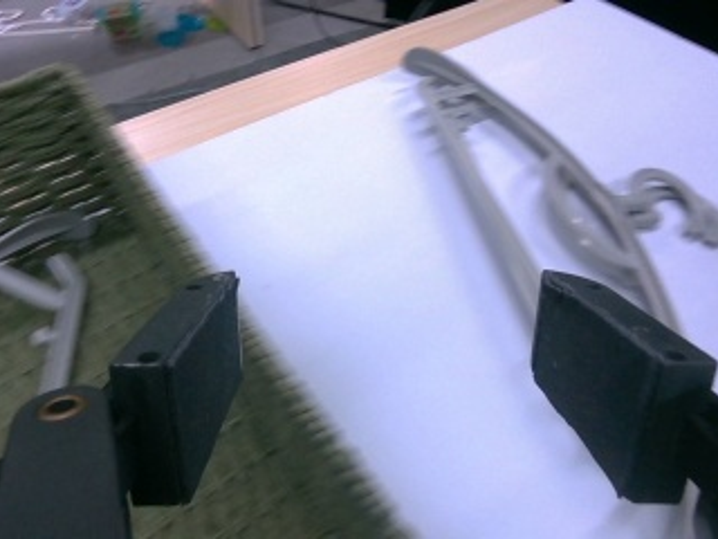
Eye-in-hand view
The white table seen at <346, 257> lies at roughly 334mm from the camera.
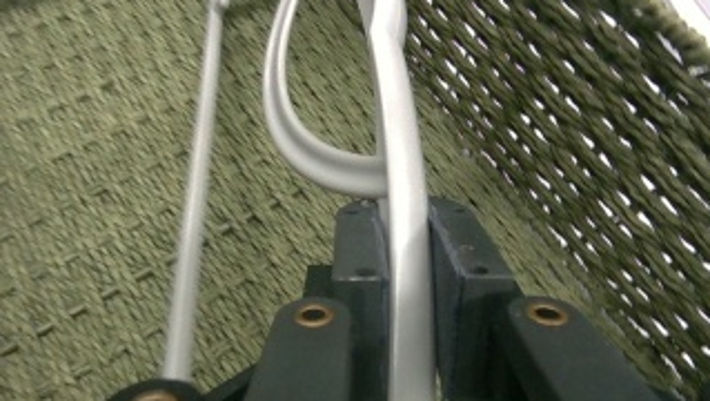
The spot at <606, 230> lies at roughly 203mm from the camera.
